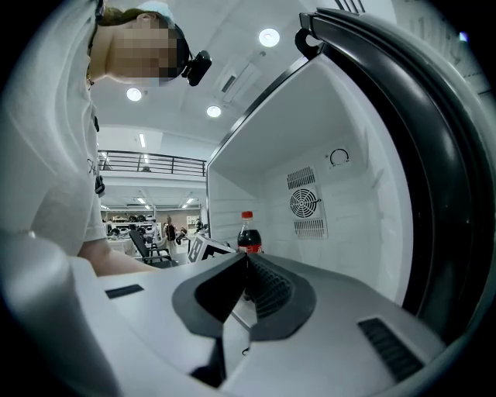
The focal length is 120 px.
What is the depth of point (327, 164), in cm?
26.7
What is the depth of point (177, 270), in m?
0.07
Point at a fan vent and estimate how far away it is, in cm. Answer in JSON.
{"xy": [304, 204], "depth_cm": 31.9}
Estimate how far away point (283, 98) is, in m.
0.15
